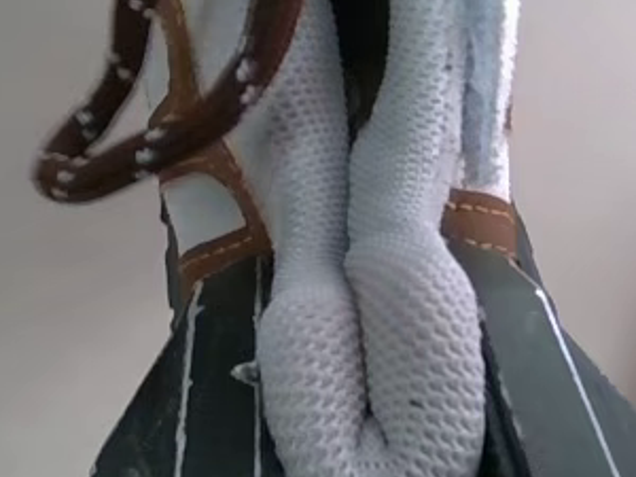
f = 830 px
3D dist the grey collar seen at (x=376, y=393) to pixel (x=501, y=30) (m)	0.04
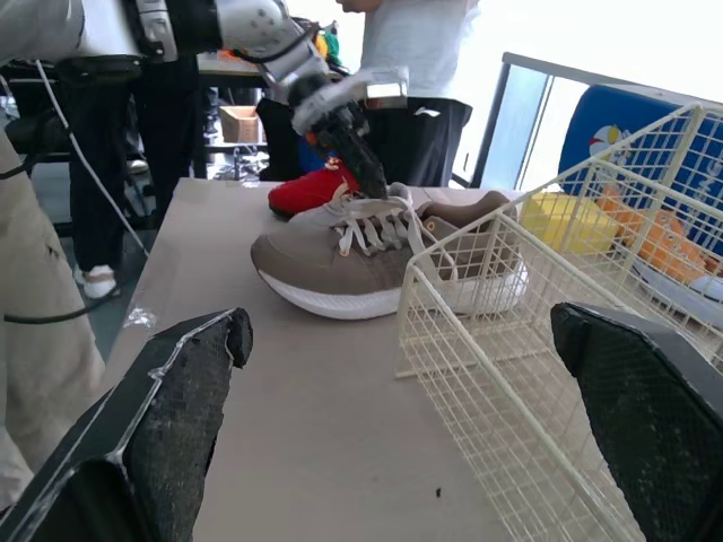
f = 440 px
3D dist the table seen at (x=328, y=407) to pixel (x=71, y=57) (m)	0.32
